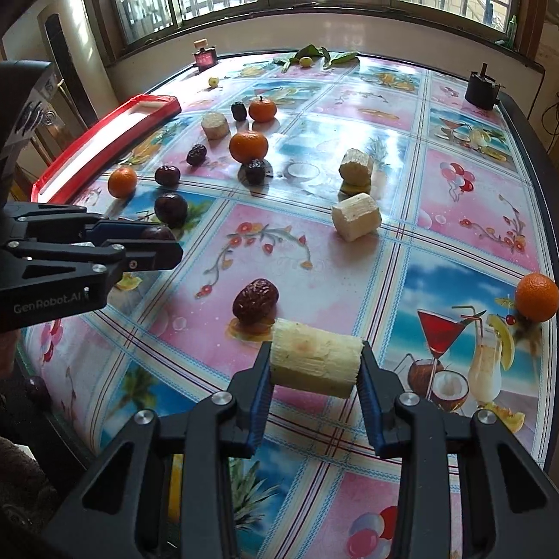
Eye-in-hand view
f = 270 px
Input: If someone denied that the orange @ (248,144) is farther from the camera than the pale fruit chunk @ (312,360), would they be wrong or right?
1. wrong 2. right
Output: 1
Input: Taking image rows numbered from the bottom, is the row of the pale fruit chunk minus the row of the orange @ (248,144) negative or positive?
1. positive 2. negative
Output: 2
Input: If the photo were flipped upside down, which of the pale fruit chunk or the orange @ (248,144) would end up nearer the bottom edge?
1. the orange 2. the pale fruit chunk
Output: 1
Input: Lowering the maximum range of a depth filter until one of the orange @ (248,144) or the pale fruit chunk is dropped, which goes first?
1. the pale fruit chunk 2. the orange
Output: 2
